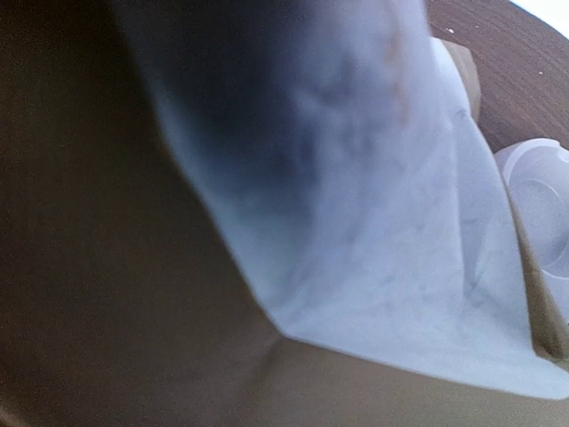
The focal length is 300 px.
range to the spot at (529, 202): 0.238 m
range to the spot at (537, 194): 0.235 m
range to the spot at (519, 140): 0.261 m
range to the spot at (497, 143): 0.266 m
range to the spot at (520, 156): 0.209 m
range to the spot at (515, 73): 0.283 m
